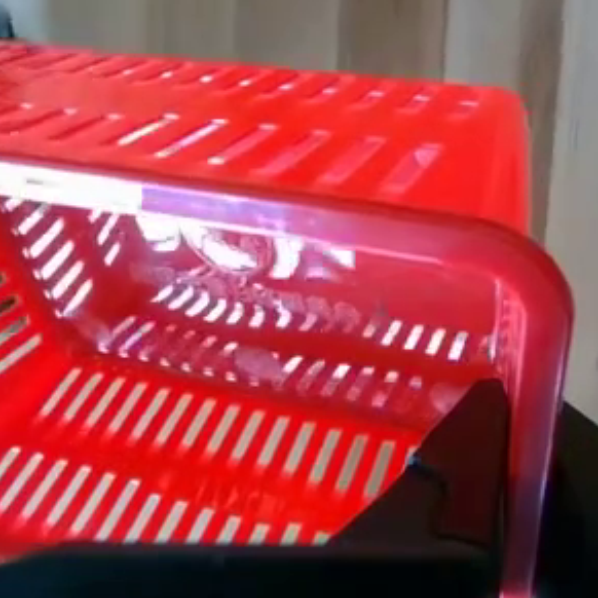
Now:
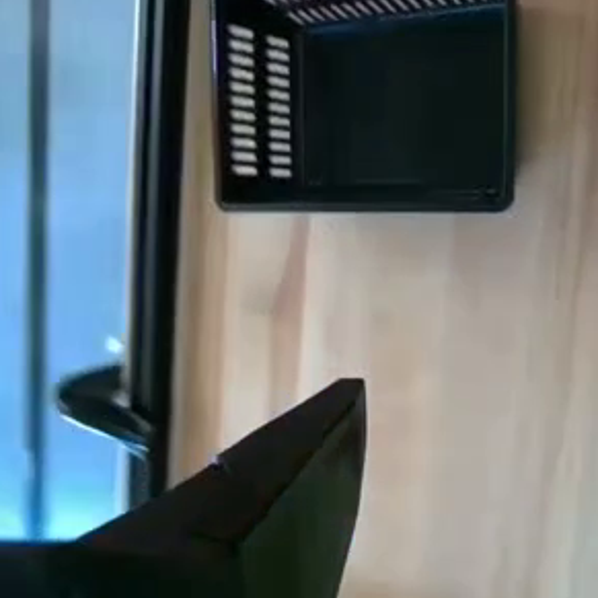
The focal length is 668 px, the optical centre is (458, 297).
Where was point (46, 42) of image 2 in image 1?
out of view
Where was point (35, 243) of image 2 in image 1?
out of view
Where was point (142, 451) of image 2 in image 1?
out of view
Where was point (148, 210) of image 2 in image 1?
out of view
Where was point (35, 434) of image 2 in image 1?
out of view
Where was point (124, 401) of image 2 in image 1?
out of view
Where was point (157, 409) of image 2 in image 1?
out of view
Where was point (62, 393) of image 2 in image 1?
out of view
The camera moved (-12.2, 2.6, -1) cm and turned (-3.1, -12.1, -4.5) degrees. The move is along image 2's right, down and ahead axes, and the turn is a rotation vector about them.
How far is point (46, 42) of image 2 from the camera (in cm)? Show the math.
Match in image 1: out of view, so can't triangulate
Depth by eye: about 169.0 cm
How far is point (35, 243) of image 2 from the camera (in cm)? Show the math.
Match in image 1: out of view, so can't triangulate
Depth by eye: about 178.1 cm
